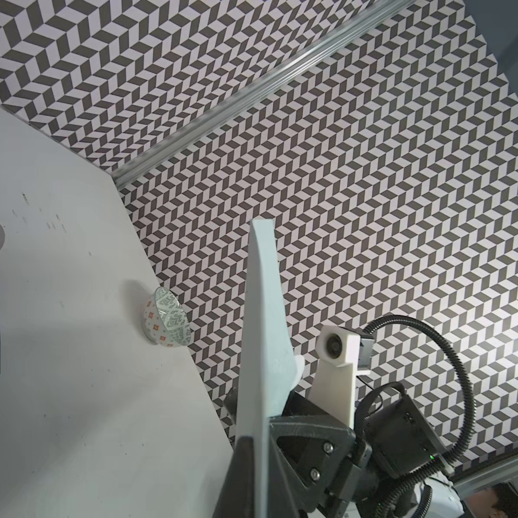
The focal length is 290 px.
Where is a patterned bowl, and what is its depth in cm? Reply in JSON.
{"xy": [167, 331], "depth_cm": 51.6}
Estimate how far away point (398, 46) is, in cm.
70.9
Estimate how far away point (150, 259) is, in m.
0.79
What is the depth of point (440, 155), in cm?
69.0
